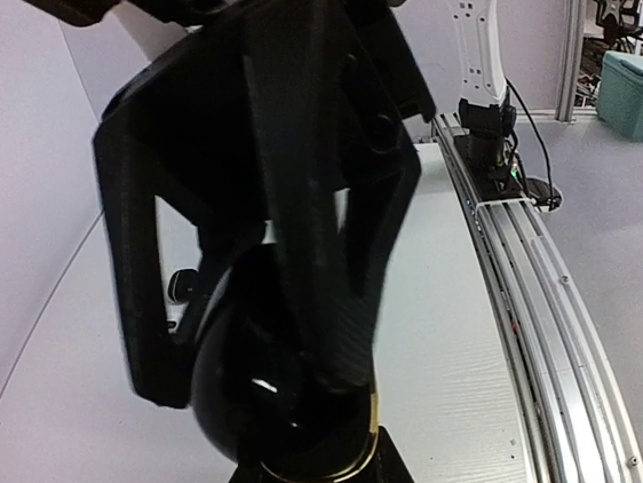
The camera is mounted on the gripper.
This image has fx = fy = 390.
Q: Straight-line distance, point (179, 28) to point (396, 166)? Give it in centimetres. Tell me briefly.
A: Best guess: 7.9 cm.
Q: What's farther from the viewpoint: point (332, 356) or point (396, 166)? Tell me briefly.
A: Point (396, 166) is further.
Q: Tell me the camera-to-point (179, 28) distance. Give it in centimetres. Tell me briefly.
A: 10.3 cm, roughly.
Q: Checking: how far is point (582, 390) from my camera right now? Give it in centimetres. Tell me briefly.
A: 32.5 cm.
